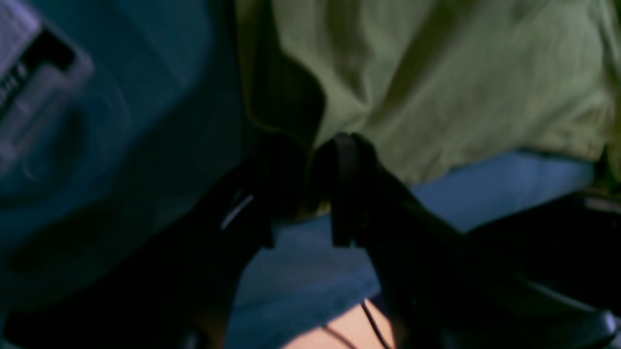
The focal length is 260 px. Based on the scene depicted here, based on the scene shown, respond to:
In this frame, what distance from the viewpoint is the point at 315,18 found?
118mm

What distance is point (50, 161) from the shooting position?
9.0 centimetres

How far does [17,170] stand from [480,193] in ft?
0.83

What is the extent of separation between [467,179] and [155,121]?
0.644 ft

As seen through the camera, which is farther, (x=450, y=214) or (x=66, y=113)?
(x=450, y=214)

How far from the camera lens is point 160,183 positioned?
4.26 inches

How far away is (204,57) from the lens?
0.11 meters

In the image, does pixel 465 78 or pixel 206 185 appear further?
pixel 465 78

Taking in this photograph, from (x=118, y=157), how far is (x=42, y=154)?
2.1 cm

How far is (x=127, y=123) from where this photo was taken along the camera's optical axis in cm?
10.0

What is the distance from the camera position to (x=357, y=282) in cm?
16.0

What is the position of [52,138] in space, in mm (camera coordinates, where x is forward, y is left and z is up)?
(88, 90, 13)

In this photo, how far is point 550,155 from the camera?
235mm

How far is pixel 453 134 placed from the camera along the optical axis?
0.17 m

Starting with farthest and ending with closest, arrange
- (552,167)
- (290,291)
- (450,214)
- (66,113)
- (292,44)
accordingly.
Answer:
(552,167) > (450,214) > (290,291) > (292,44) > (66,113)

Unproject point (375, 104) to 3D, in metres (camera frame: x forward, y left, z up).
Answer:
(0.139, -0.031, 0.038)

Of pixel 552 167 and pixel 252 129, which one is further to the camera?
pixel 552 167

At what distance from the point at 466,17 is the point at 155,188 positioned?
0.620 feet

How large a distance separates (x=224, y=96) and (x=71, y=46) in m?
0.05

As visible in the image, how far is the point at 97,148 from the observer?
0.10 m

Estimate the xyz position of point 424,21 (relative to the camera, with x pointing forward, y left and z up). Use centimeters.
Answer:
(14.6, -6.0, 8.7)

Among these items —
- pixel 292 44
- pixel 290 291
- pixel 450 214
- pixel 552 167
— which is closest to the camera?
pixel 292 44
